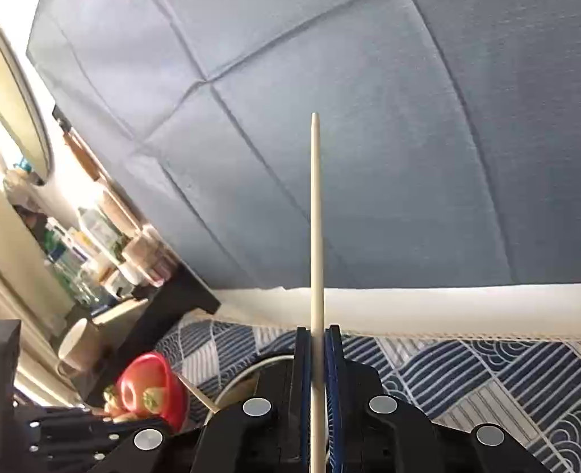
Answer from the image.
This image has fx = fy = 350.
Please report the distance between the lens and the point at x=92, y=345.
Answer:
It's about 57.4 cm away.
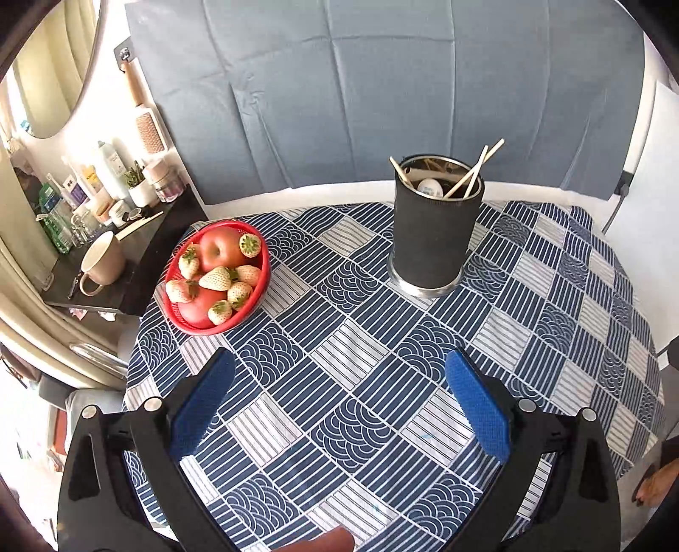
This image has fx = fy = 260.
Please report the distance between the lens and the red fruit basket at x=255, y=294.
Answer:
It's about 30.6 cm away.
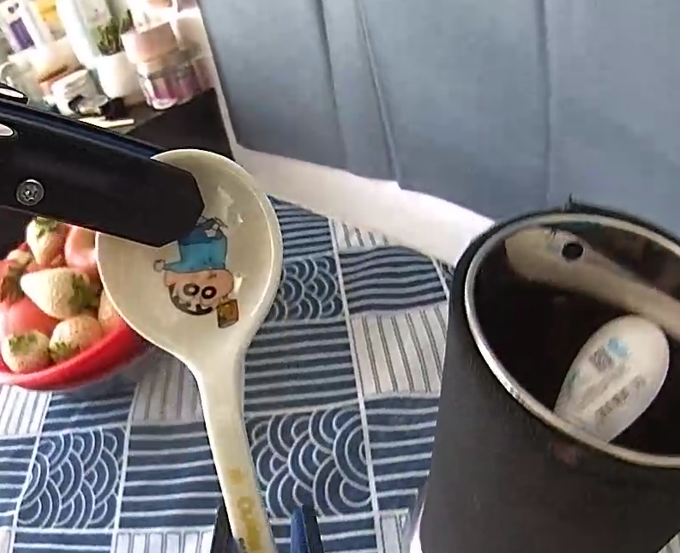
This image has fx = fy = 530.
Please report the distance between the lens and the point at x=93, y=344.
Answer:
It's about 27.9 cm away.
